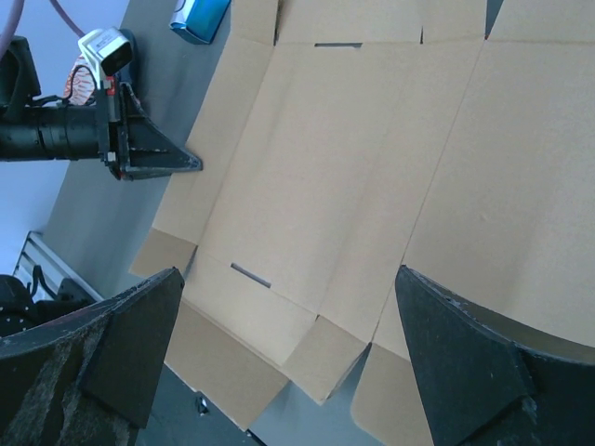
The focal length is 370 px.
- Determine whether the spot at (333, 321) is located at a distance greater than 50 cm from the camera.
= no
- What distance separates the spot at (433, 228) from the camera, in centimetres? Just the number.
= 28.3
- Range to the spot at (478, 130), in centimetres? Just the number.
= 28.0
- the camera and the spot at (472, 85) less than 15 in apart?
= yes
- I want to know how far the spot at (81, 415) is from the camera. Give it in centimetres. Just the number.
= 8.0
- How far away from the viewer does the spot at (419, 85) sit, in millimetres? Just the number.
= 315
